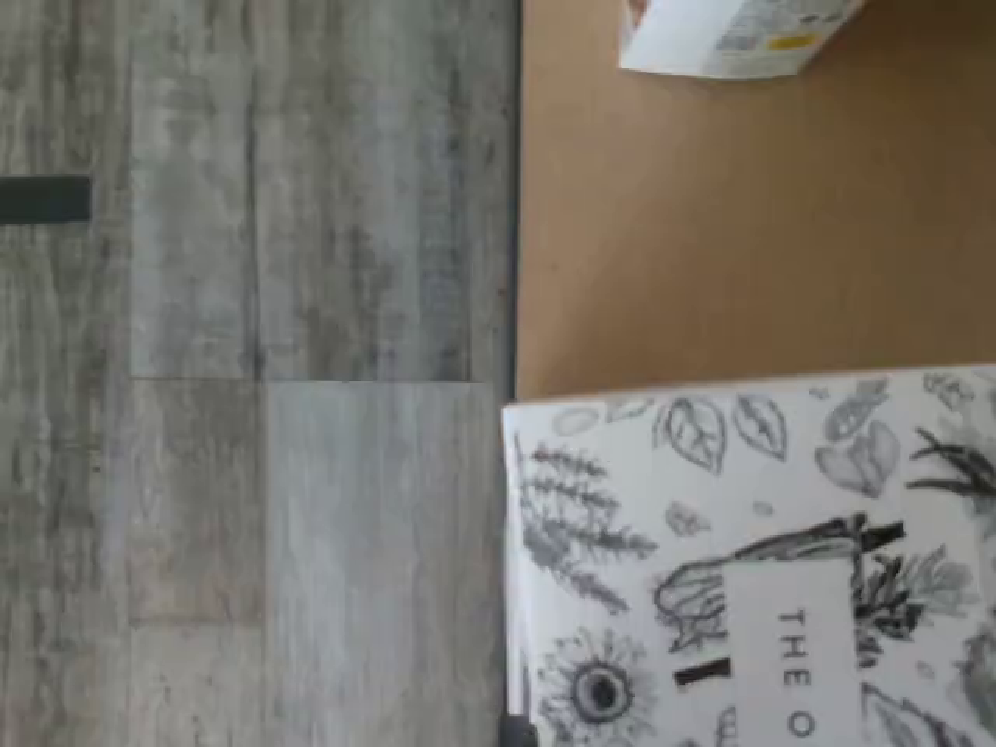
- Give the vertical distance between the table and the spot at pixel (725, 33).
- Roughly 42mm
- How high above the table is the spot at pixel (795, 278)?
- Roughly 0mm
